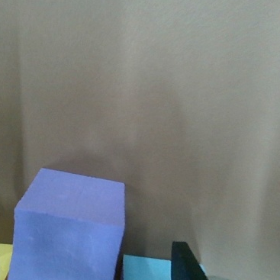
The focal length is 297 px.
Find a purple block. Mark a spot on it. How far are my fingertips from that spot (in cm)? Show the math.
Where the fingertips would meet: pixel (84, 258), depth ≈ 16.4 cm
Purple block: pixel (66, 243), depth ≈ 15.1 cm
Forward = object depth - fingertip depth = 15.1 - 16.4 = -1.3 cm
Right of the fingertips ≈ -0.8 cm
Down from the fingertips ≈ -1.3 cm
Total distance = √(forward² + right² + down²) = √((-1.3)² + (-0.8)² + (-1.3)²) = 2.0 cm
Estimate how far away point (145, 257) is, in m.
0.22
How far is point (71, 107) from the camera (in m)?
0.20
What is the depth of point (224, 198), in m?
0.21
